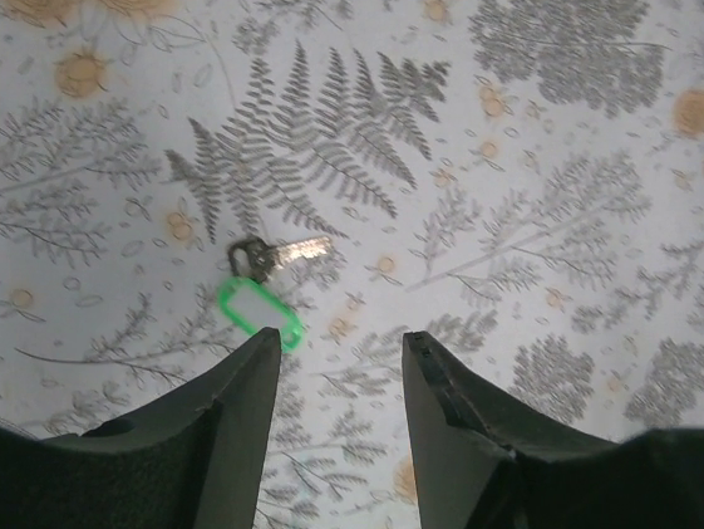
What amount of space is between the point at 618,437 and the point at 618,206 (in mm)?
147

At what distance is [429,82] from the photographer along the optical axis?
266 mm

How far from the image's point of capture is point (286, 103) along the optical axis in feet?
0.81

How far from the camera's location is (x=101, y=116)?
0.23 meters

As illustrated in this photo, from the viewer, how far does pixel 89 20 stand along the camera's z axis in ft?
0.74

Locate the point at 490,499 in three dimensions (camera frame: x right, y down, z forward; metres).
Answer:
(0.018, 0.030, 0.061)

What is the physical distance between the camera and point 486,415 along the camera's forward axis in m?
0.08

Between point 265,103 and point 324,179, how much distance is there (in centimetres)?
4.7

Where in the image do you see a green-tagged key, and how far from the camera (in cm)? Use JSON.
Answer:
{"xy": [261, 313], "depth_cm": 24.7}

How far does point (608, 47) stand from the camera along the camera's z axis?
293 millimetres

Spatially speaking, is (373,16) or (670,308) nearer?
(373,16)

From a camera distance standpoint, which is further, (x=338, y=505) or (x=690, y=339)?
(x=690, y=339)

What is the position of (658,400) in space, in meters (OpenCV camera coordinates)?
(0.200, 0.088, 0.313)

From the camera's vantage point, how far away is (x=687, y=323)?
0.32 m

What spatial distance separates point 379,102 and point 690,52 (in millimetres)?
209

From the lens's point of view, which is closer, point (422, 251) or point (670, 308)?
point (422, 251)

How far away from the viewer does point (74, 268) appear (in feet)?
0.75

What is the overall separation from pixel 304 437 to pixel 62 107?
199 mm
